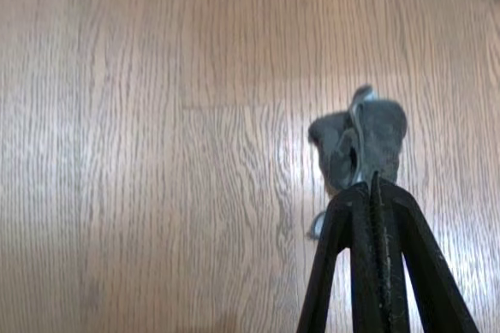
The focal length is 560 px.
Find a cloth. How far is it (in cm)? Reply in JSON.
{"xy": [368, 136], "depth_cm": 61.1}
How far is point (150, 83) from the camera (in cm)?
68.5
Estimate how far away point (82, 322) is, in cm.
63.2
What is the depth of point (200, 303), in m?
0.636
